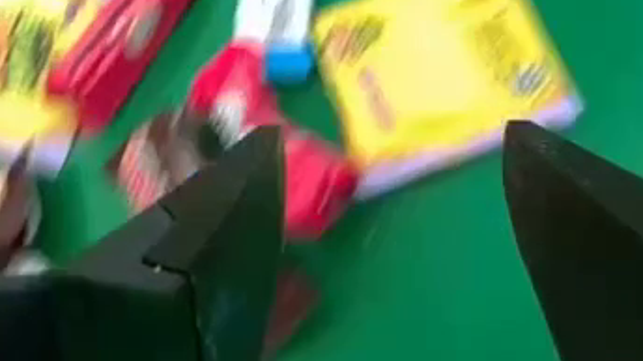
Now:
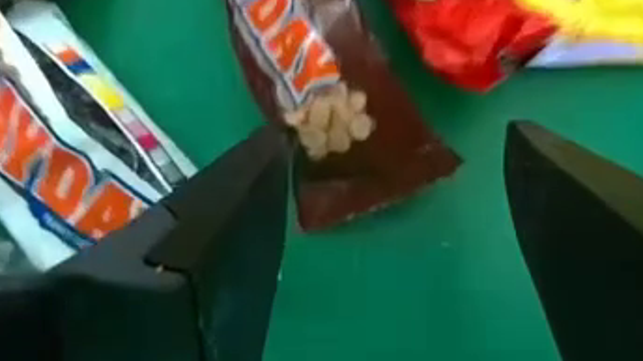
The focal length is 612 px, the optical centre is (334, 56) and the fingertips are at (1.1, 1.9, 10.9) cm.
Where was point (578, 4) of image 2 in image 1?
[391, 133]
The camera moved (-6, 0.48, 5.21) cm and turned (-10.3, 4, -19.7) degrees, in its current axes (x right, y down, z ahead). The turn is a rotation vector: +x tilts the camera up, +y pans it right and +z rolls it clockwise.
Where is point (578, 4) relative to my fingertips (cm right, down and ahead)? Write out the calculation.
Same point in image 1: (391, 133)
Lens distortion: small
With the camera's turn undone = (391, 133) rotated by (10.3, -4, 19.7) degrees = (338, 32)
Parallax in x = 338 - 578 = -240 px
Pixels from centre = 338 - 334 = 4 px
Depth = (focal length * move right - pixels from centre * move ahead) / parallax = (612 * (-6) - 4 * 5.21) / (-240) = (-3672 - 20.84) / (-240) = -3692.84 / (-240) = 15.4 cm
Right of the camera = (x - centre x) * depth / focal length = (578 - 334) * 15.4 / 612 = 6.1 cm
Down from the camera = (y - centre y) * depth / focal length = (4 - 56) * 15.4 / 612 = -1.3 cm
From the fingertips = (right, down, depth) - fingertips = (6.1, -1.3, 15.4) - (1.1, 1.9, 10.9) = (5.0, -3.2, 4.5) cm
Would the fingertips close on that exact spot? no
